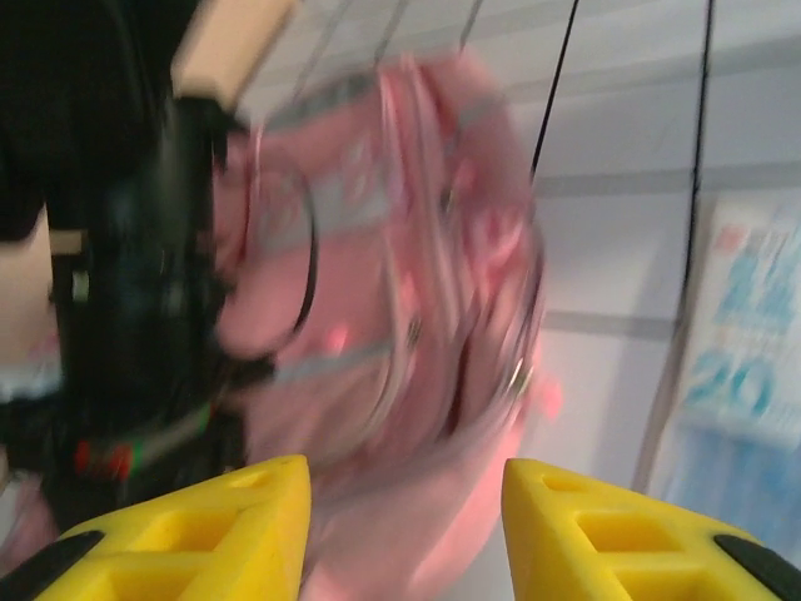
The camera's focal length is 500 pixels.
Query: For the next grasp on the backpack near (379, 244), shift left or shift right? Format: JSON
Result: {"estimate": "left"}
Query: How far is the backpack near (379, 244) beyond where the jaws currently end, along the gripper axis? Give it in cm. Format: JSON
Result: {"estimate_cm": 21.4}
